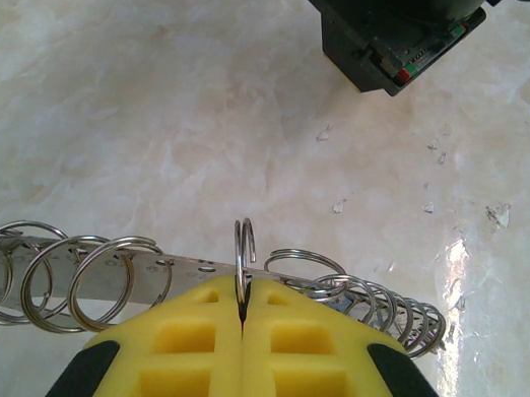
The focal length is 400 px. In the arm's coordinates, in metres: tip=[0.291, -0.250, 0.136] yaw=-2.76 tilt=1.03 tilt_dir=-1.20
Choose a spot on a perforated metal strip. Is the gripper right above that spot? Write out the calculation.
Perforated metal strip: pixel (181, 266)
Spot straight below the gripper: (239, 359)
Error right in the picture: about -0.019 m
Error up in the picture: about 0.015 m
Picture right, in the arm's axes = (cos(yaw), sin(yaw)) = (cos(-2.76), sin(-2.76)) = (-0.928, -0.372)
Picture up, in the arm's axes = (-sin(yaw), cos(yaw)) = (0.372, -0.928)
Move = error right * picture right + error up * picture up = -0.019 * (-0.928, -0.372) + 0.015 * (0.372, -0.928) = (0.023, -0.007) m
Goal = tip + move = (0.291, -0.250) + (0.023, -0.007) = (0.314, -0.257) m
Length of the move = sqrt(0.023^2 + (-0.007)^2) = 0.024 m
Lined up (within 0.02 m)? 0.024 >= 0.02, so no
